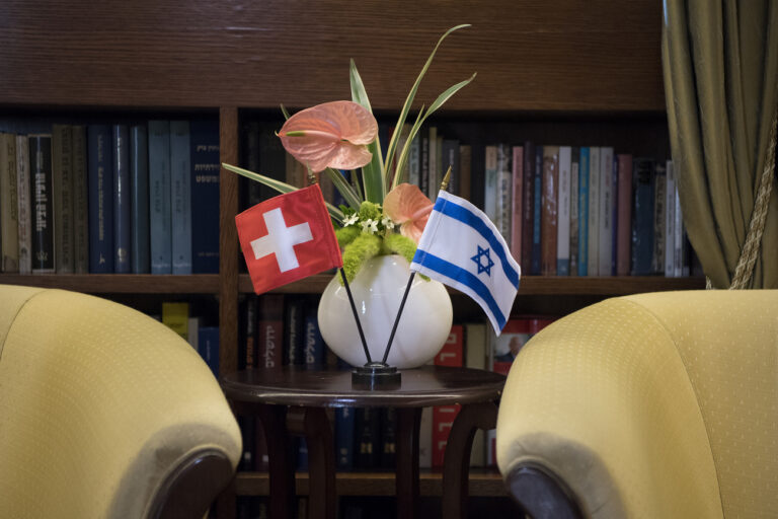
1. At what distance from the camera does the black flag stand appear?
A: 2.24m
B: 1.47m
B
2. depth of the white ceramic vase
A: 3.03m
B: 0.76m
C: 1.51m
C
3. What is the depth value of the book at pixel (160, 198)?
A: 1.83m
B: 3.65m
C: 7.31m
D: 14.60m
A
